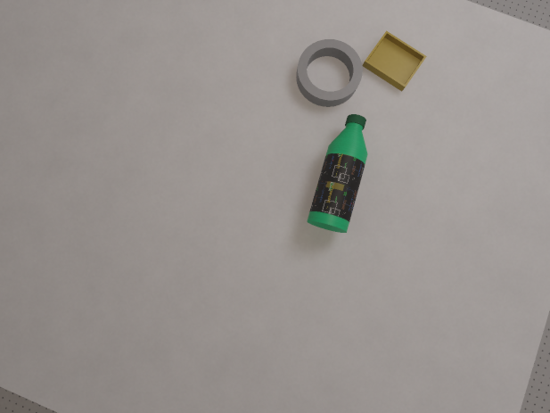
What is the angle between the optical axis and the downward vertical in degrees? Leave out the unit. 8
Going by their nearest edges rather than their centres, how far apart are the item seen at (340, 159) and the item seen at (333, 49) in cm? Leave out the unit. 3
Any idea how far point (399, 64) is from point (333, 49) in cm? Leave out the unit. 12
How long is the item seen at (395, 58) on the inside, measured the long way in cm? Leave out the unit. 7
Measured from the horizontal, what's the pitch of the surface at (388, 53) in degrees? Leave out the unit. 0
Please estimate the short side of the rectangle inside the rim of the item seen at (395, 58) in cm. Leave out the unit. 6
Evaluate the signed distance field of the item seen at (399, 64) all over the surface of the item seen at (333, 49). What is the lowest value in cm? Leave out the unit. 1
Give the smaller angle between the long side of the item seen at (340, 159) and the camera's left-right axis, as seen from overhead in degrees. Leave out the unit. 74
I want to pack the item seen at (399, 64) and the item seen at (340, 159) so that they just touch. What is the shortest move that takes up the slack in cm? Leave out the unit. 10
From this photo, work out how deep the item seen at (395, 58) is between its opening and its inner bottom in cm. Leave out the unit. 1
